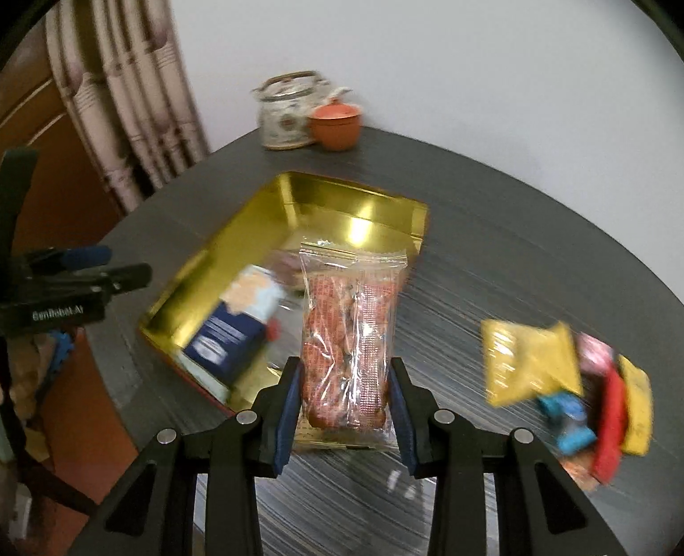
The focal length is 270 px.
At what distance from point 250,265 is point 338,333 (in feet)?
0.55

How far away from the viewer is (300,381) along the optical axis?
9.9 centimetres

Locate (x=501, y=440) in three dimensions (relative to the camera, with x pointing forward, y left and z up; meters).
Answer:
(0.063, -0.049, -0.049)

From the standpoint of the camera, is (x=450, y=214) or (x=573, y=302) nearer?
(x=573, y=302)

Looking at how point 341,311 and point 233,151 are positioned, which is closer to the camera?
point 341,311

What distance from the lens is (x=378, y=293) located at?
0.12 meters

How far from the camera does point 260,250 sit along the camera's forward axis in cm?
28.4

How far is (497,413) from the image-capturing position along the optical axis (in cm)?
16.8

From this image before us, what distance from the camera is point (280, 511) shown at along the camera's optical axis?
0.14 meters

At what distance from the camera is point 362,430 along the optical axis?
94 millimetres

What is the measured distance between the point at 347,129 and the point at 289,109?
4.23 inches

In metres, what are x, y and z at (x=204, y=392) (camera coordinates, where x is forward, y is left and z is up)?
(0.177, 0.105, -0.086)

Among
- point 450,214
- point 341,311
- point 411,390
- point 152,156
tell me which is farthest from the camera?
point 152,156

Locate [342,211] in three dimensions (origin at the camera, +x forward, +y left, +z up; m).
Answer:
(0.307, 0.000, 0.075)

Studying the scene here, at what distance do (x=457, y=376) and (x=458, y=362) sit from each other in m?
0.01

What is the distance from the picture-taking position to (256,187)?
368 mm

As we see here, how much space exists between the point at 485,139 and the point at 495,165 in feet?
0.16

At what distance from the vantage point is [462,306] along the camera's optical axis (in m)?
0.23

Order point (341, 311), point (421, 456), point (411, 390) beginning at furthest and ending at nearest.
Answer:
point (341, 311)
point (411, 390)
point (421, 456)

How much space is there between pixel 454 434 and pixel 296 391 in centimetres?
5.8

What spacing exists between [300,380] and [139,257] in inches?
13.37

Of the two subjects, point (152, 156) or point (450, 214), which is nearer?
point (450, 214)

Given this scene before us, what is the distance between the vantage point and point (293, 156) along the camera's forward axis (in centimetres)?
42.2
